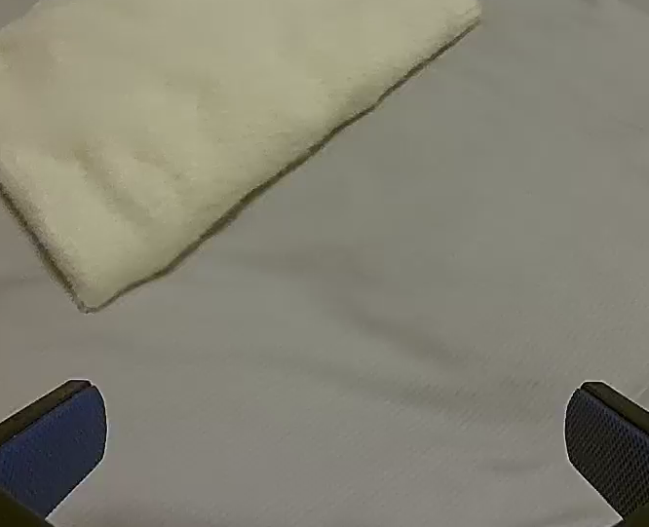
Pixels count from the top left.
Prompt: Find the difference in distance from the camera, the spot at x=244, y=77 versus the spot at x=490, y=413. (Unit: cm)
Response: 6.6 cm.

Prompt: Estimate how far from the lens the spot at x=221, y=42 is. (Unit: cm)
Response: 44.5 cm.

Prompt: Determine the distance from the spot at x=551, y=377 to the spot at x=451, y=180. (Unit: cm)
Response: 12.9 cm.

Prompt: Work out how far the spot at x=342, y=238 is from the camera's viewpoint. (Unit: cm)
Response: 42.2 cm.

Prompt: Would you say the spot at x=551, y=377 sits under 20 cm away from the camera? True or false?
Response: False.

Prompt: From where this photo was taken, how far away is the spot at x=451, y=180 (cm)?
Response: 42.3 cm.

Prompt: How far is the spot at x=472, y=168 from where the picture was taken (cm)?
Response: 42.3 cm.

